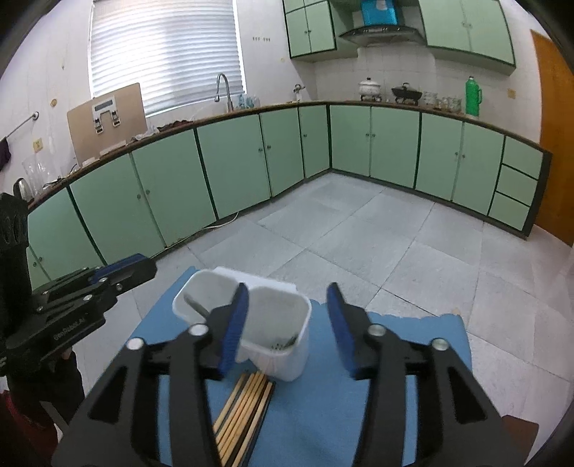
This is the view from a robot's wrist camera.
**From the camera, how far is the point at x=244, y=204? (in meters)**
Around 1.62 m.

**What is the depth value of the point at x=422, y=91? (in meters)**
Around 1.49 m.

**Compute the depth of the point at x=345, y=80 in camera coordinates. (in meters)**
Around 2.02 m.

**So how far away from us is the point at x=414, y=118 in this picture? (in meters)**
Around 1.35 m.

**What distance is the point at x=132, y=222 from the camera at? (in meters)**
Around 1.08 m.

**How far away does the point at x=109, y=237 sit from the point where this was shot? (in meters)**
Around 0.99 m.

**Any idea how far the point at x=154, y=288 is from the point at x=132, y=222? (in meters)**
Around 0.41 m.

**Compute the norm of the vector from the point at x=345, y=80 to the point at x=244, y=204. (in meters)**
Around 1.87 m.

